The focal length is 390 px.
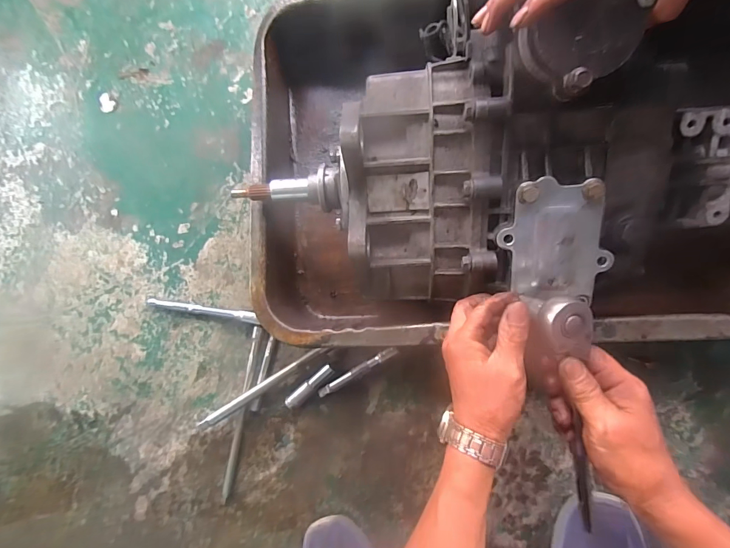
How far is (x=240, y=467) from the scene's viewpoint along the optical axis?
0.549 metres

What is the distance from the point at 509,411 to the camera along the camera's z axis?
0.302m

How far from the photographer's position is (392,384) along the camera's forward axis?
52.2 centimetres

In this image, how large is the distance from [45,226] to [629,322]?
2.744 feet

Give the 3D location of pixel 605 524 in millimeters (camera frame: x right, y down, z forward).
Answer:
(272, 283, 437)

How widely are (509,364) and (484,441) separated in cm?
6.4

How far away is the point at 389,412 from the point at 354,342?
0.481ft

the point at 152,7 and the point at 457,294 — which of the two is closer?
the point at 457,294

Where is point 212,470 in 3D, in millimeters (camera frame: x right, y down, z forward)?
(-221, 285, 561)

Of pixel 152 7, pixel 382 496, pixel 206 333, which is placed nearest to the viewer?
pixel 382 496

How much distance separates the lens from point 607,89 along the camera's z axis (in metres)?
0.327

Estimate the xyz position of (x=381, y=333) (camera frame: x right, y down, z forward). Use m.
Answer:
(0.018, 0.066, 0.434)

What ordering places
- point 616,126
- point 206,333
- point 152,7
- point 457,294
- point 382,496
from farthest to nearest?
point 152,7, point 206,333, point 382,496, point 457,294, point 616,126

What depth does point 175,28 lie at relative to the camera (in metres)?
0.622

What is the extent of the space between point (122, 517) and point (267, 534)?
271 mm

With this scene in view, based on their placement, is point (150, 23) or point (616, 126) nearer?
point (616, 126)

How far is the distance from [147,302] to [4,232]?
294 millimetres

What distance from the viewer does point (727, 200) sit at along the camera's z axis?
0.373 m

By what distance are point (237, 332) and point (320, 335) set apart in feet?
0.602

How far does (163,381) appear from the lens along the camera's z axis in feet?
1.890

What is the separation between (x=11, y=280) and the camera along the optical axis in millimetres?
633

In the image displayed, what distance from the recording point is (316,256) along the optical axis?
556 millimetres

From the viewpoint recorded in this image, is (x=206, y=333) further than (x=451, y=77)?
Yes
